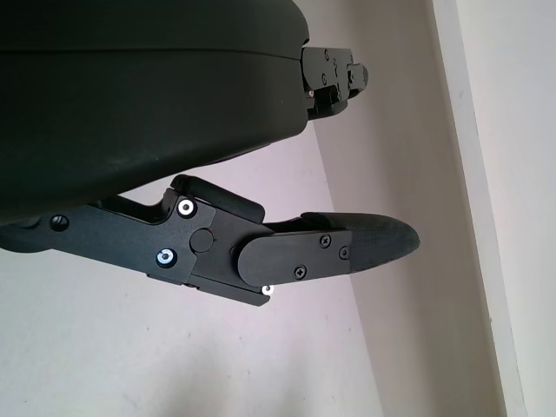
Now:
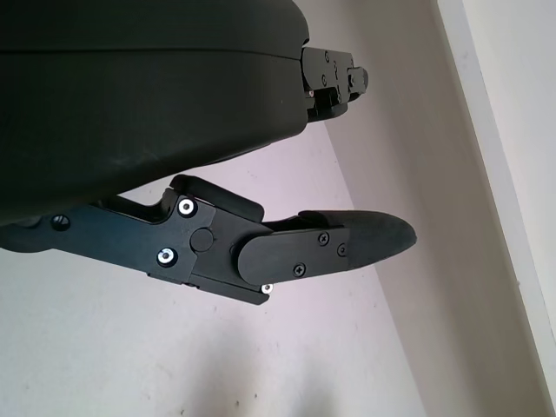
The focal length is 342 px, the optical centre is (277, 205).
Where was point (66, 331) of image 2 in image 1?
[29, 360]
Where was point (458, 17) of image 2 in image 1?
[456, 61]
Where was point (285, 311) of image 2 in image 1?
[260, 337]
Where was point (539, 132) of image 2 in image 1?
[522, 179]
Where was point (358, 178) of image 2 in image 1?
[345, 203]
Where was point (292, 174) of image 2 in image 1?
[280, 196]
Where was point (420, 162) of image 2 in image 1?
[406, 194]
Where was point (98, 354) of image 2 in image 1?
[61, 383]
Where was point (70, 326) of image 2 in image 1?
[35, 354]
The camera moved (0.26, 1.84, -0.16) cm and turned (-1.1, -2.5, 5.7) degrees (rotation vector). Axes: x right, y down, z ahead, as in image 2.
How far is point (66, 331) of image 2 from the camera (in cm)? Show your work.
In image 1: (29, 360)
Lens distortion: small
Without the rotation = (29, 360) rotated by (1.1, 2.5, -5.7) degrees = (69, 370)
Parallax in y = 370 − 331 = 39 px
Pixels from centre = 370 − 205 = 165 px
Depth = (focal length × move down − pixels from centre × move ahead) ÷ parallax = (342 × 1.84 − 165 × (-0.16)) ÷ 39 = (629.28 − (-26.4)) ÷ 39 = 655.68 ÷ 39 = 16.8 cm
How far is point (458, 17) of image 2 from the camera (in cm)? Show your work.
In image 1: (456, 61)
Lens distortion: small
Without the rotation = (456, 61) rotated by (1.1, 2.5, -5.7) degrees = (461, 31)
Parallax in y = 31 − 17 = 14 px
Pixels from centre = 31 − 205 = -174 px
Depth = (focal length × move down − pixels from centre × move ahead) ÷ parallax = (342 × 1.84 − (-174) × (-0.16)) ÷ 14 = (629.28 − 27.84) ÷ 14 = 601.44 ÷ 14 = 43.0 cm
